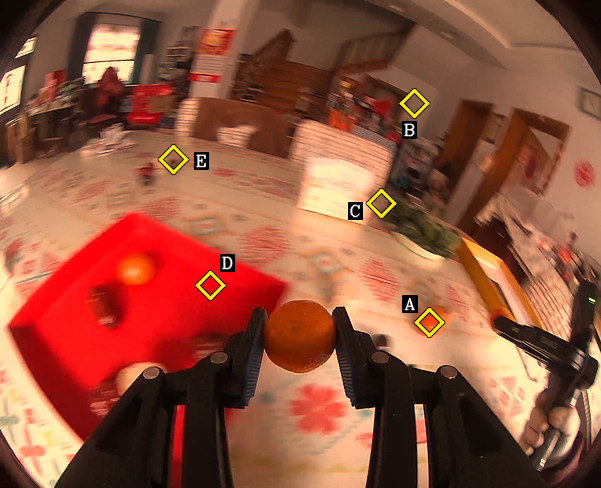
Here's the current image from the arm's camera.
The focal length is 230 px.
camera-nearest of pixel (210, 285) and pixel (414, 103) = Pixel (210, 285).
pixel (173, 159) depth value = 434 millimetres.
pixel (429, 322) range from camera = 269 millimetres.
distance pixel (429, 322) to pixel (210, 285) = 284 millimetres.
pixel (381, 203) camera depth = 630 millimetres.
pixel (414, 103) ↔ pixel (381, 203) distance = 4780 millimetres.
